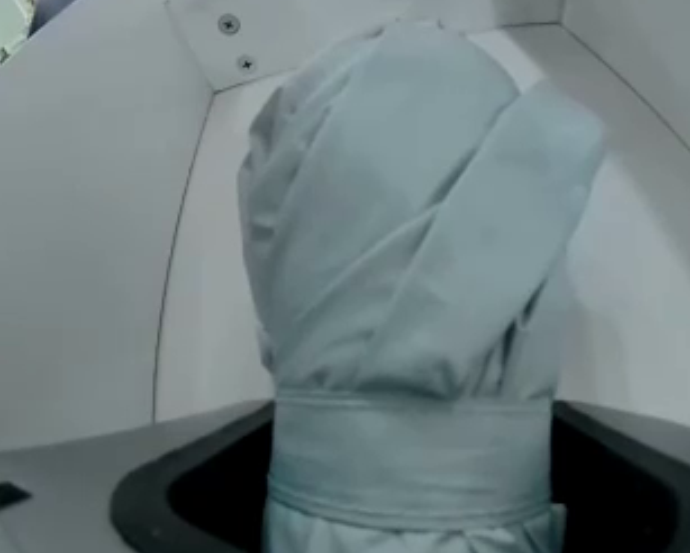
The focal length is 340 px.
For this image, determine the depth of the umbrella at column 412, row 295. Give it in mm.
73mm

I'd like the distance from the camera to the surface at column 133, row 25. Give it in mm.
151mm

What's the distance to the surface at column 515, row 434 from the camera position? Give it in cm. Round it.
7cm

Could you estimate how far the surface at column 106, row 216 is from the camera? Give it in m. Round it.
0.13m

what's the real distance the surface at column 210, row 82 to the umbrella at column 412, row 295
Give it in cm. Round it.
25cm

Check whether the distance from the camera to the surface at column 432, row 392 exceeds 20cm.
no

